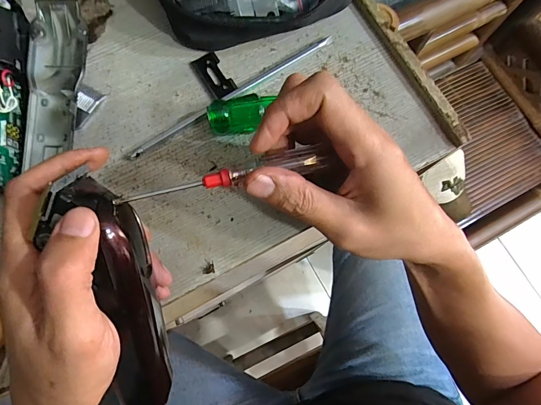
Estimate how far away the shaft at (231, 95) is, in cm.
28.3
